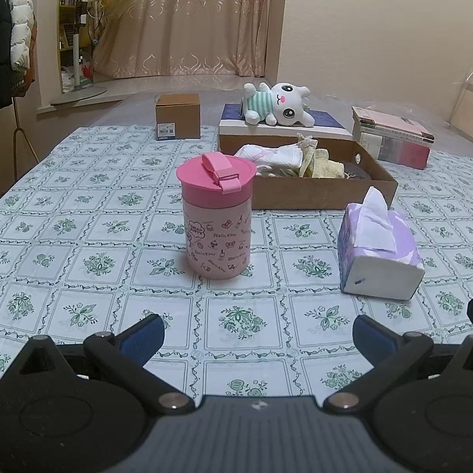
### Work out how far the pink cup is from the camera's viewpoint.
approximately 294 millimeters

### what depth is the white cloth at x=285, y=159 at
approximately 521 millimeters

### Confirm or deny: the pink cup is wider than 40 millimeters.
yes

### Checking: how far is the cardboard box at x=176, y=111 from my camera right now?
approximately 695 millimeters

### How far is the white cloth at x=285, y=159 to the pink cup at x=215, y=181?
approximately 263 millimeters

